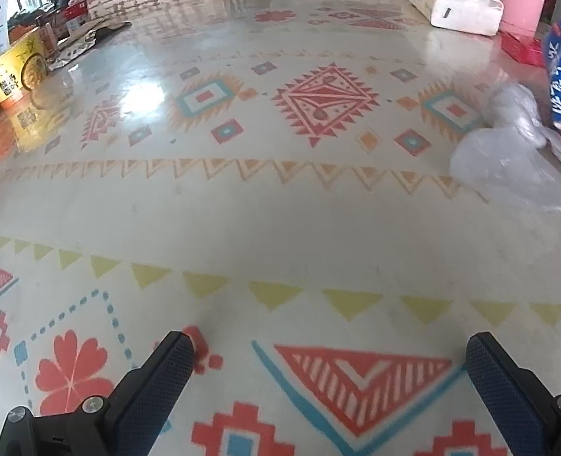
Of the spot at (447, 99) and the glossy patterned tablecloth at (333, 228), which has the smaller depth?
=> the glossy patterned tablecloth at (333, 228)
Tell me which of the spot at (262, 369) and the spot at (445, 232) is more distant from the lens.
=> the spot at (445, 232)
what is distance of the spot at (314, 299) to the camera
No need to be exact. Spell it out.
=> thirteen centimetres
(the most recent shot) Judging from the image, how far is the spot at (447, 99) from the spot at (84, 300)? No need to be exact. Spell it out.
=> twenty-seven centimetres
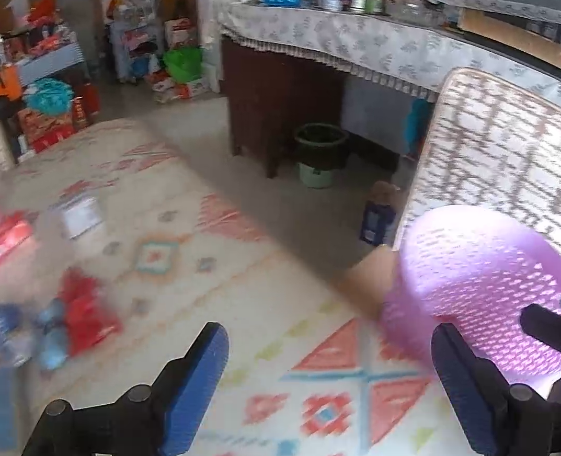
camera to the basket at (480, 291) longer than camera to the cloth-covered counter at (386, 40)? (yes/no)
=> no
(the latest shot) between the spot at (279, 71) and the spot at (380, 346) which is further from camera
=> the spot at (279, 71)
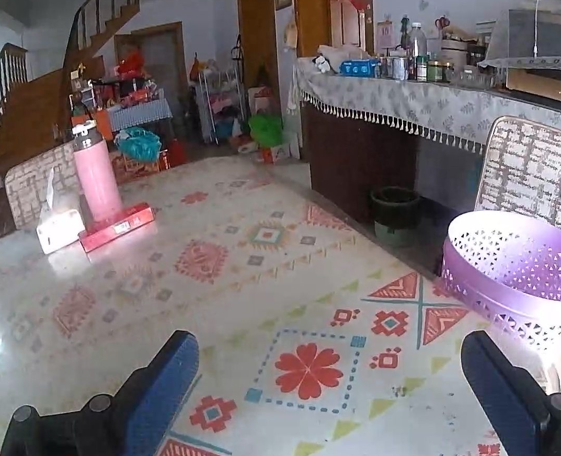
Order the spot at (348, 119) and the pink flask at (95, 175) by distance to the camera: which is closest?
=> the pink flask at (95, 175)
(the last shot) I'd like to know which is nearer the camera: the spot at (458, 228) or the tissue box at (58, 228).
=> the spot at (458, 228)
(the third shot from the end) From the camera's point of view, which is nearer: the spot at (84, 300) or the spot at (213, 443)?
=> the spot at (213, 443)
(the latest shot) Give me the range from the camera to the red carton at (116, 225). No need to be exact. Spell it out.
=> forty-eight centimetres
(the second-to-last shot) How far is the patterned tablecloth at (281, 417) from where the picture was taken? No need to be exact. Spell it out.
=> nineteen centimetres
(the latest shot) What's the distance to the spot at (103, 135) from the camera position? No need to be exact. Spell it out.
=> two hundred forty-six centimetres
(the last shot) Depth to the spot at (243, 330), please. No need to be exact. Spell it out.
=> twenty-nine centimetres
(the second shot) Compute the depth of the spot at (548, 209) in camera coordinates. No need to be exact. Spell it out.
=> thirty-eight centimetres
